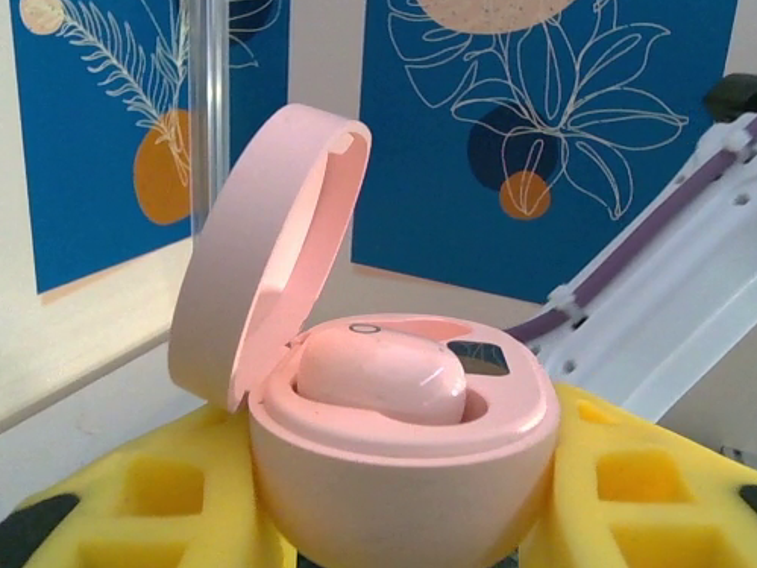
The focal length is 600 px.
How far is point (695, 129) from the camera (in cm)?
63.7
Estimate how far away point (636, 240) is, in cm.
24.3
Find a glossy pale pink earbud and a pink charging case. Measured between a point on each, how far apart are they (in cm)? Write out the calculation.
Glossy pale pink earbud: pixel (402, 375), depth ≈ 6.7 cm
Pink charging case: pixel (364, 489), depth ≈ 5.9 cm
Gap across the image ≈ 1.0 cm
Depth gap = 6.7 − 5.9 = 0.8 cm
Straight-line distance = √(gap across the image² + depth gap²) = √(1.0² + 0.8²) = 1.3 cm
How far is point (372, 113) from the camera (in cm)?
78.1
